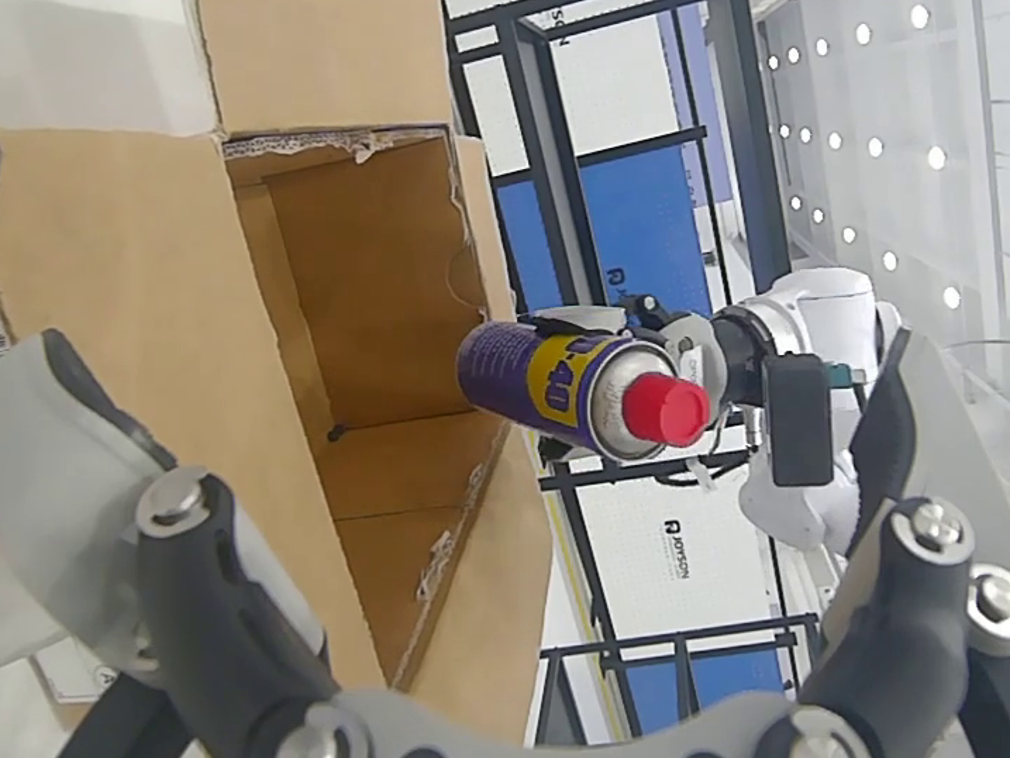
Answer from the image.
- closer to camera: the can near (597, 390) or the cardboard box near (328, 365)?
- The can sits closer.
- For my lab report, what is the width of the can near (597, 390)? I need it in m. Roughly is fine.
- I'd estimate 0.06m.
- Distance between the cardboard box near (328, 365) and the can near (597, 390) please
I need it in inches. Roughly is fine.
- Estimated: 12in.
